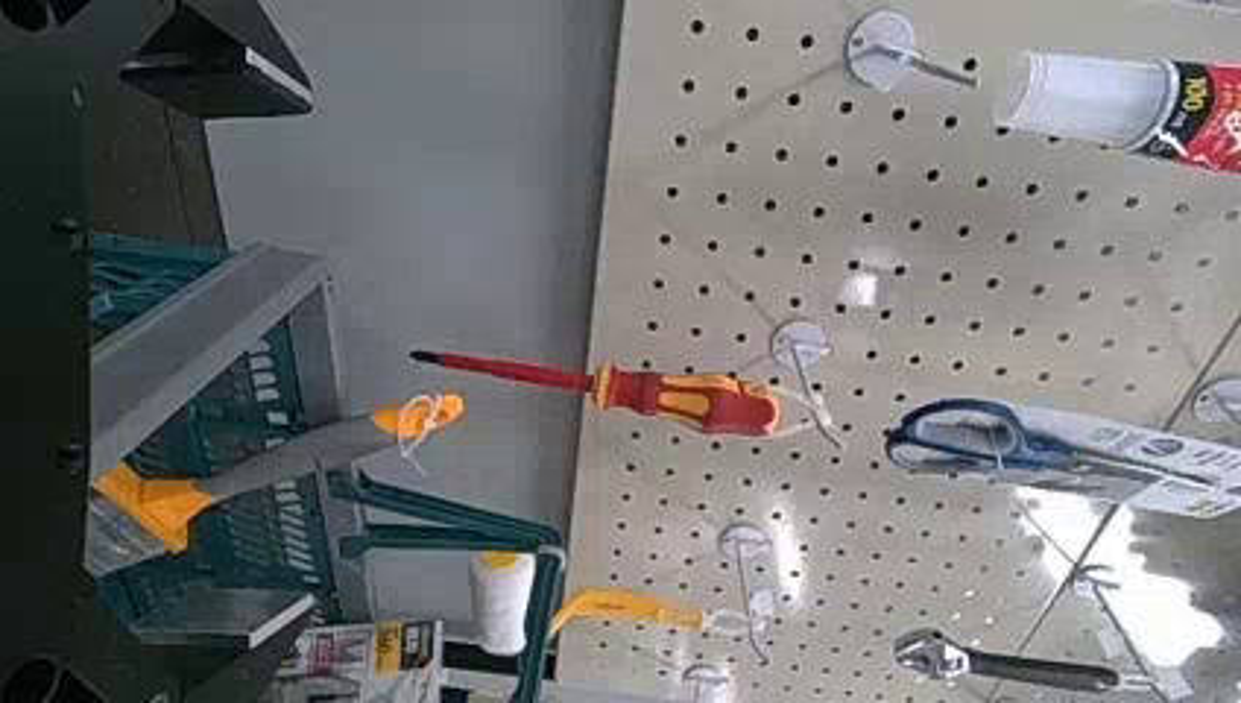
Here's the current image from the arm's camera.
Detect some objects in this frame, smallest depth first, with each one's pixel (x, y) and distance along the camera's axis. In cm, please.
- orange and gray trowel: [133, 519]; 27.0 cm
- metal pegboard hook: [882, 51]; 32.8 cm
- blue scissors: [949, 434]; 33.6 cm
- red and yellow screwdriver: [700, 402]; 34.1 cm
- teal plastic basket: [276, 537]; 35.6 cm
- metal pegboard hook: [797, 344]; 41.3 cm
- adjustable wrench: [932, 654]; 41.9 cm
- yellow handled tool: [607, 604]; 43.4 cm
- metal pegboard hook: [741, 543]; 49.7 cm
- metal pegboard hook: [1093, 581]; 49.9 cm

